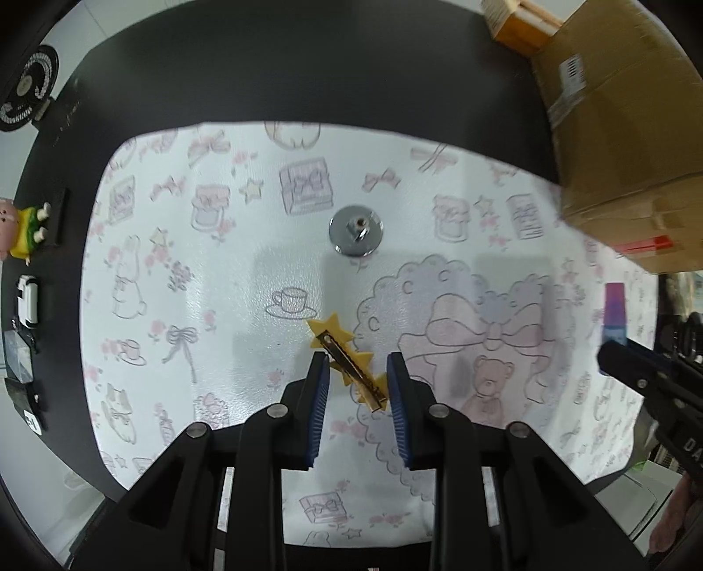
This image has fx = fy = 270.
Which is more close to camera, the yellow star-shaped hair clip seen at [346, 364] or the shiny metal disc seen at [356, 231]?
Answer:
yellow star-shaped hair clip
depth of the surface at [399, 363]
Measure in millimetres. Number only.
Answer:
113
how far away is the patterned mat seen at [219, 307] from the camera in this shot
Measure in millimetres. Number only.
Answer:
171
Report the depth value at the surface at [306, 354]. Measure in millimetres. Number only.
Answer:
176
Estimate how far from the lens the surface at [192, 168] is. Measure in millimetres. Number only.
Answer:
170
